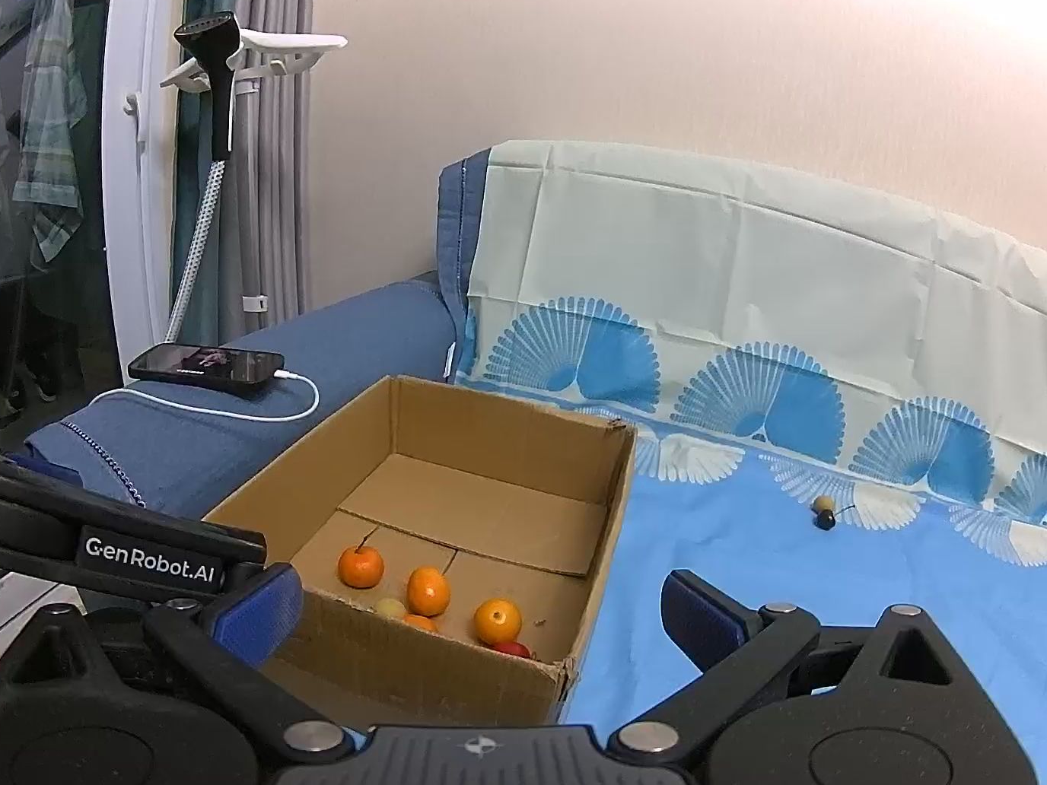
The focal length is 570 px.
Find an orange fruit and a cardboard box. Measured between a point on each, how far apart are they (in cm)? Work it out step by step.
Orange fruit: at (426, 586), depth ≈ 44.5 cm
Cardboard box: at (498, 493), depth ≈ 62.9 cm
Gap in the image plane ≈ 8.5 cm
Depth gap = 62.9 − 44.5 = 18.4 cm
Straight-line distance = √(gap in the image plane² + depth gap²) = √(8.5² + 18.4²) = 20.3 cm
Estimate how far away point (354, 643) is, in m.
0.34
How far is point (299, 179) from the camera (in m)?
1.11
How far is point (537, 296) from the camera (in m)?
0.85
